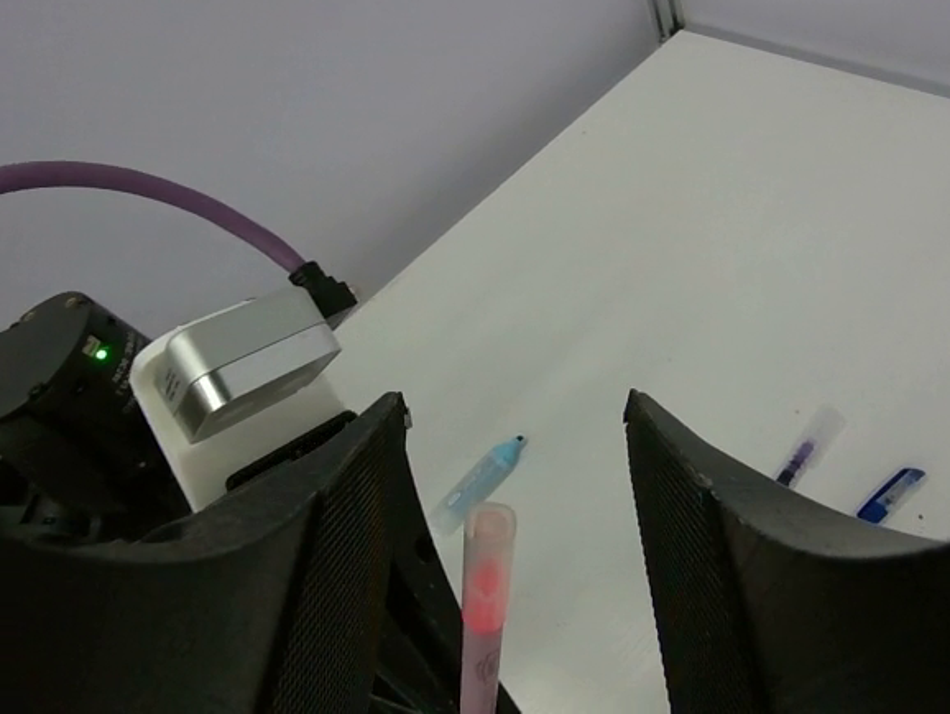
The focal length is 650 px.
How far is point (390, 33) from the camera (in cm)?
65.8
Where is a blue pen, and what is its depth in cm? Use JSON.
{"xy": [505, 463], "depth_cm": 53.8}
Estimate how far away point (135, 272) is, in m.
0.63
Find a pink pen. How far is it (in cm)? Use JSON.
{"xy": [490, 520], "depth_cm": 15.6}
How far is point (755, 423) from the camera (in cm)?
48.4
